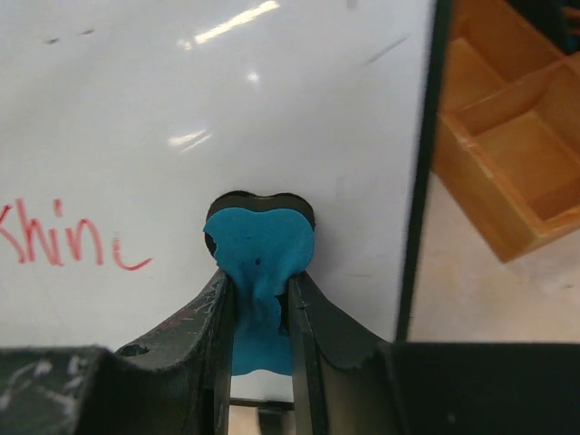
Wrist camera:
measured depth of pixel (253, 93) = 0.126 m
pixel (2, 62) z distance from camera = 0.126 m
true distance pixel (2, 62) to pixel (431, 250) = 0.238 m
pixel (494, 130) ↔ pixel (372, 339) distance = 0.252 m
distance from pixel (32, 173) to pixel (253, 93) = 0.092 m
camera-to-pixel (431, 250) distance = 0.254 m
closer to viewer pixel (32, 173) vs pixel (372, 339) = pixel (372, 339)
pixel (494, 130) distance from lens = 0.281 m
